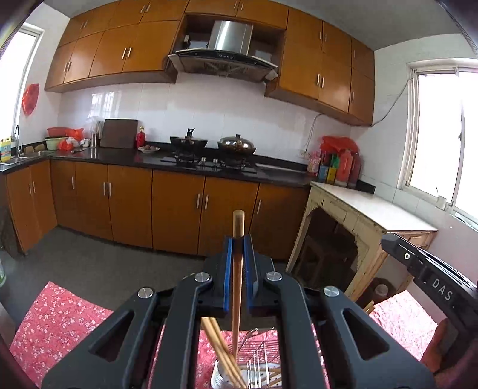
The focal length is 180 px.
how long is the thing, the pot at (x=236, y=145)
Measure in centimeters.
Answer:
I'd guess 29.3cm.
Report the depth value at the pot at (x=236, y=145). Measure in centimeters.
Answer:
141.0cm, roughly.
